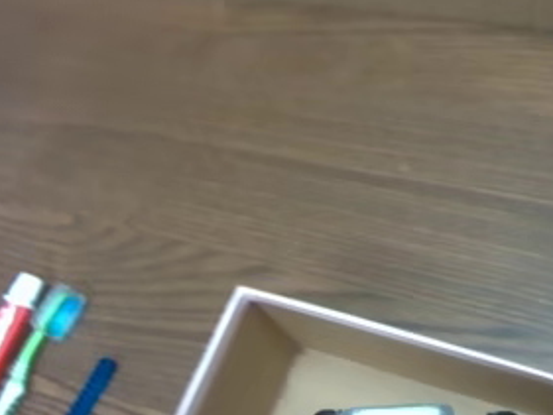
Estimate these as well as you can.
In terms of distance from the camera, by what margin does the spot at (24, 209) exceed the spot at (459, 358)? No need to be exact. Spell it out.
twenty-nine centimetres
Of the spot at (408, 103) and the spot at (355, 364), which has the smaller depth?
the spot at (355, 364)
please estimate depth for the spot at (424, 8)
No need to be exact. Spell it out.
fifty-three centimetres
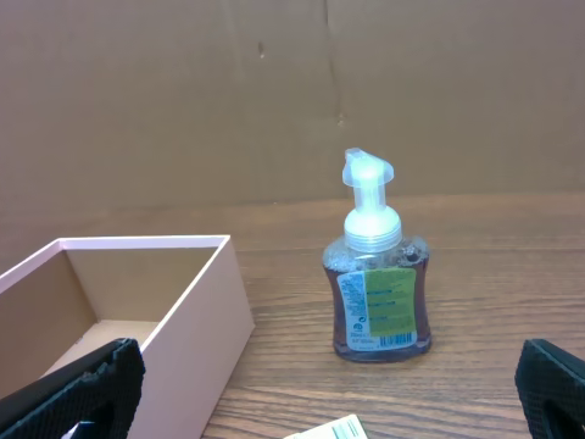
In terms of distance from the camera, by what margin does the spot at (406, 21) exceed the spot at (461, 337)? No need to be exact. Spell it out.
seventeen centimetres
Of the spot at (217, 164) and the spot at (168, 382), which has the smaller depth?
the spot at (168, 382)
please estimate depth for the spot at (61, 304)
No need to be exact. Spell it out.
forty centimetres
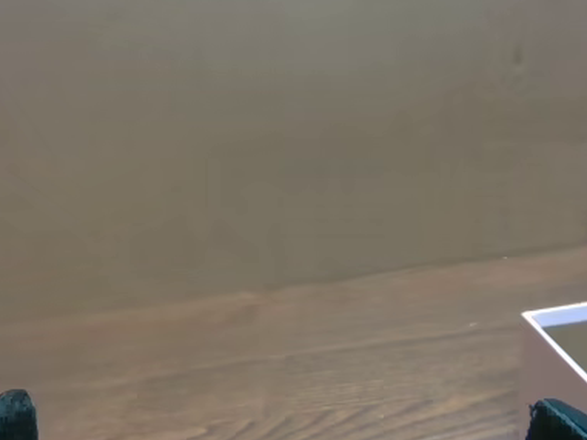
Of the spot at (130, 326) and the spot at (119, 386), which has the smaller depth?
the spot at (119, 386)
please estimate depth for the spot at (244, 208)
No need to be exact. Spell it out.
sixty-one centimetres
